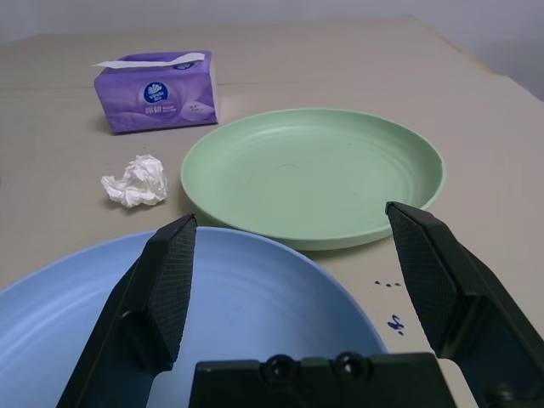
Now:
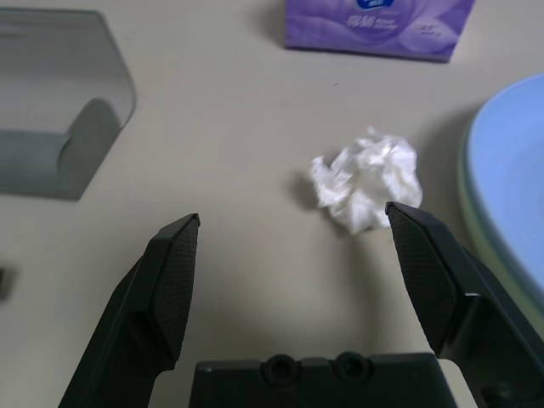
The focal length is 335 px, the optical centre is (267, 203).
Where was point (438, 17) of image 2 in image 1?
[196, 100]
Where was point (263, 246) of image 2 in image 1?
[80, 230]
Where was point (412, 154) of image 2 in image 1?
[157, 161]
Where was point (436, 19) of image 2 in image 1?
[196, 101]
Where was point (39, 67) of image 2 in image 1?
out of view
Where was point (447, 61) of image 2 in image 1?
[216, 122]
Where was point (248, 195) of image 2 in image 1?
[75, 209]
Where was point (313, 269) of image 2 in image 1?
[110, 233]
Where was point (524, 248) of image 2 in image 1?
[232, 196]
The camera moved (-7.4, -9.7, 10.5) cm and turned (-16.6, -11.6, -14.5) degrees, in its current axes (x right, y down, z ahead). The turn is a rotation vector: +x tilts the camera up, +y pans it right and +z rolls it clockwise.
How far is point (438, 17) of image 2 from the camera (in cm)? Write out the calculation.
Same point in image 1: (196, 100)
Lens distortion: small
With the camera's turn undone = (196, 100) rotated by (16.6, 11.6, 14.5) degrees = (304, -25)
Shift in x = 304 - 438 = -134 px
Pixels from centre = 304 - 267 = 37 px
Depth = (focal length · move right - pixels from centre · move ahead) / shift = (335 · (-7.4) - 37 · 10.5) / (-134) = (-2479 - 388.5) / (-134) = -2867.5 / (-134) = 21.4 cm
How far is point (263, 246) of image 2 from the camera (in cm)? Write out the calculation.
Same point in image 1: (80, 230)
Lens distortion: small
With the camera's turn undone = (80, 230) rotated by (16.6, 11.6, 14.5) degrees = (167, 97)
Shift in y = 97 - 246 = -149 px
Pixels from centre = 97 - 203 = -106 px
Depth = (focal length · move down - pixels from centre · move ahead) / shift = (335 · (-9.7) - (-106) · 10.5) / (-149) = (-3249.5 - (-1113)) / (-149) = -2136.5 / (-149) = 14.3 cm
